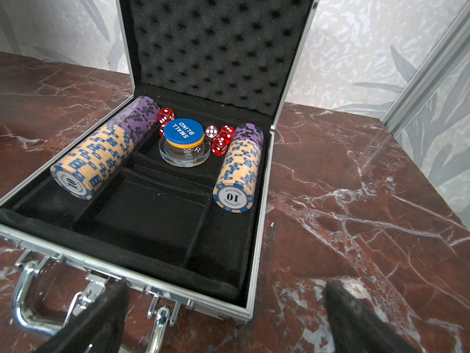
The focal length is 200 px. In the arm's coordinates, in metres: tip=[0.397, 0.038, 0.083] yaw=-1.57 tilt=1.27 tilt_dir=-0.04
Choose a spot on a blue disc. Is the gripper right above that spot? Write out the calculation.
Blue disc: pixel (182, 130)
Where the gripper would land: (212, 328)
Gap right in the picture ~ -0.050 m
Gap up in the picture ~ 0.183 m
Picture right, in the arm's axes = (cos(yaw), sin(yaw)) = (cos(-1.57), sin(-1.57)) = (0.001, -1.000)
Picture up, in the arm's axes = (-sin(yaw), cos(yaw)) = (1.000, 0.001)
Move = gap right * picture right + gap up * picture up = -0.050 * (0.001, -1.000) + 0.183 * (1.000, 0.001) = (0.183, 0.050) m
New position = tip + move = (0.397, 0.038) + (0.183, 0.050) = (0.580, 0.088) m
Distance to move = sqrt(0.183**2 + 0.050**2) = 0.190 m
Lined up (within 0.02 m)? 0.190 >= 0.02, so no
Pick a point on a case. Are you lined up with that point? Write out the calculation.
Case: pixel (213, 54)
Where the gripper would land: (212, 328)
Gap right in the picture ~ -0.019 m
Gap up in the picture ~ 0.235 m
Picture right, in the arm's axes = (cos(yaw), sin(yaw)) = (cos(-1.57), sin(-1.57)) = (0.001, -1.000)
Picture up, in the arm's axes = (-sin(yaw), cos(yaw)) = (1.000, 0.001)
Move = gap right * picture right + gap up * picture up = -0.019 * (0.001, -1.000) + 0.235 * (1.000, 0.001) = (0.235, 0.019) m
New position = tip + move = (0.397, 0.038) + (0.235, 0.019) = (0.632, 0.057) m
Distance to move = sqrt(0.235**2 + 0.019**2) = 0.236 m
Lined up (within 0.02 m)? 0.236 >= 0.02, so no
